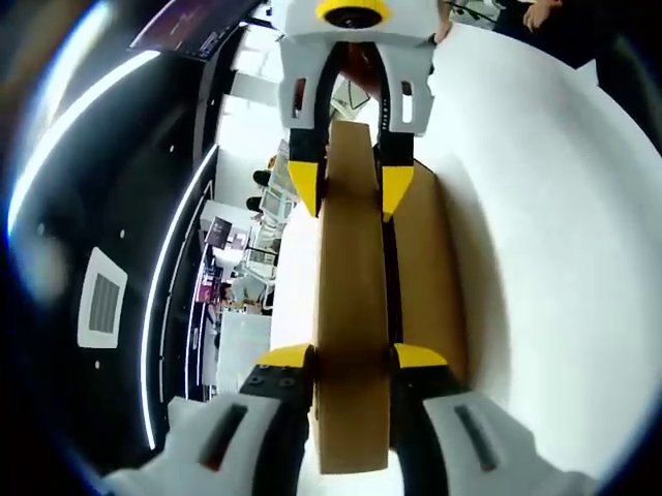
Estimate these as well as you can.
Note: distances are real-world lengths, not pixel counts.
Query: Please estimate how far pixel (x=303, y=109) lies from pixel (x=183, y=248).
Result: As the crow flies, pixel (x=303, y=109) to pixel (x=183, y=248) is 533 cm.
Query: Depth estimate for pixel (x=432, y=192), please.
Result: The depth of pixel (x=432, y=192) is 24 cm.
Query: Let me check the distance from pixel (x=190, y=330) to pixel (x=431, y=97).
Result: Taking depth into account, pixel (x=190, y=330) and pixel (x=431, y=97) are 600 cm apart.
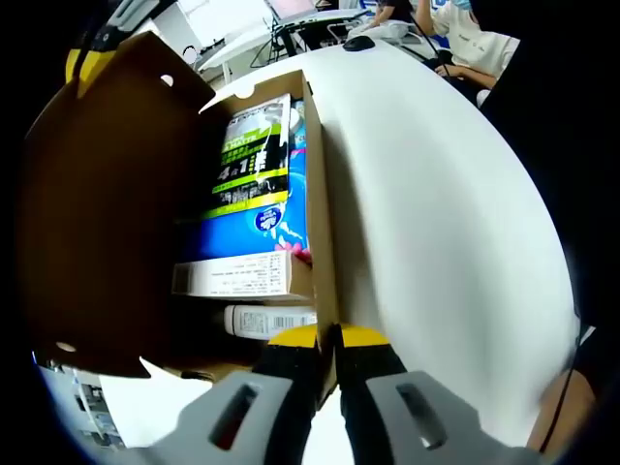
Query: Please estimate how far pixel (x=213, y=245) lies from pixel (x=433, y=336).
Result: As the crow flies, pixel (x=213, y=245) to pixel (x=433, y=336) is 19 cm.
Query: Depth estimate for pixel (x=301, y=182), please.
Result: The depth of pixel (x=301, y=182) is 15 cm.
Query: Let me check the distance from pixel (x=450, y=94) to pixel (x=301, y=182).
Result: Taking depth into account, pixel (x=450, y=94) and pixel (x=301, y=182) are 32 cm apart.
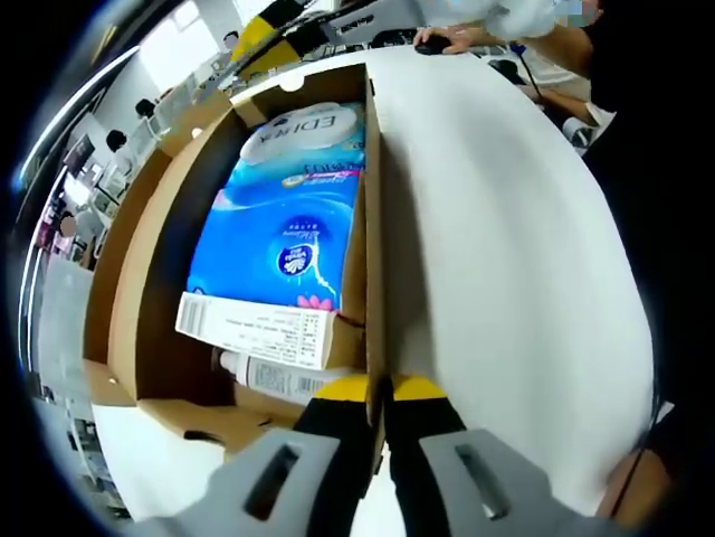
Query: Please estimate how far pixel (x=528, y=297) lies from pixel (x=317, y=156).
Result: As the crow flies, pixel (x=528, y=297) to pixel (x=317, y=156) is 19 cm.
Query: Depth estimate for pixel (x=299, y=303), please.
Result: The depth of pixel (x=299, y=303) is 12 cm.
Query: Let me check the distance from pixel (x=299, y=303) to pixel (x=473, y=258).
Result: Taking depth into account, pixel (x=299, y=303) and pixel (x=473, y=258) are 13 cm apart.
